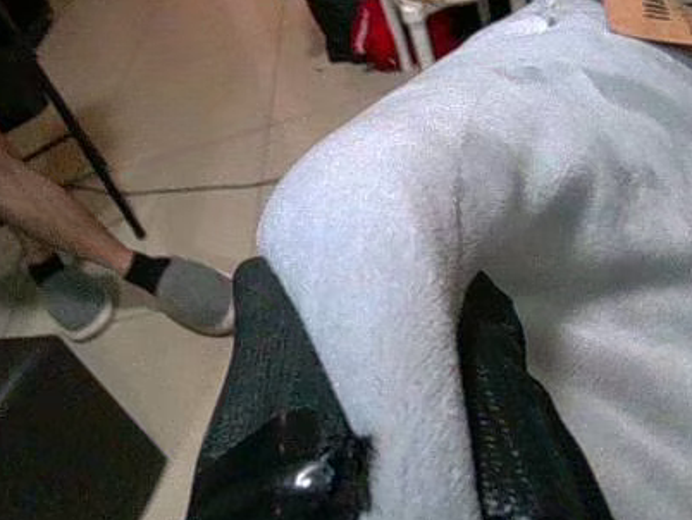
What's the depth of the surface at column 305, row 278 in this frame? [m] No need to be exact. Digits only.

0.07

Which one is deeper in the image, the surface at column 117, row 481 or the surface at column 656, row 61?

surface at column 117, row 481

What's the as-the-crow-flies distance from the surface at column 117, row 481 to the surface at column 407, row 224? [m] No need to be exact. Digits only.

1.01

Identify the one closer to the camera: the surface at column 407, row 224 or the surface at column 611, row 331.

surface at column 407, row 224

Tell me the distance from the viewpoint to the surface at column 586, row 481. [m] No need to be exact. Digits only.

0.07

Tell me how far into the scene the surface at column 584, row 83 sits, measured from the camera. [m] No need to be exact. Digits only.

0.17

